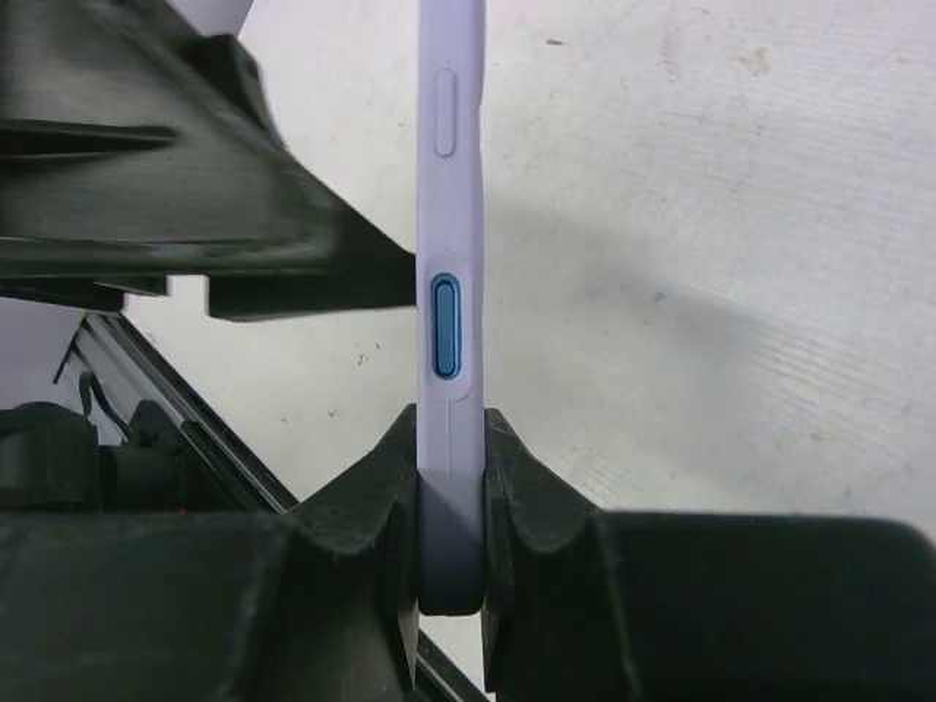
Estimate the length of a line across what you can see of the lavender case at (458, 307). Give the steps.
Actual size: about 1.1 cm
Edges: (417, 307), (481, 307)
Size in pixels = 481 - 417 = 64 px
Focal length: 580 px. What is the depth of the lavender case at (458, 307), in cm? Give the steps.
Distance from the camera = focal length * actual size / size in pixels = 580 * 1.1 / 64 = 10.0 cm
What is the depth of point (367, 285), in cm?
18.3
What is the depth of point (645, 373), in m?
0.28
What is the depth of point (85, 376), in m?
0.61
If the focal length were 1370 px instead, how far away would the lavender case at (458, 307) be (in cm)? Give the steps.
Distance from the camera = focal length * actual size / size in pixels = 1370 * 1.1 / 64 = 23.5 cm
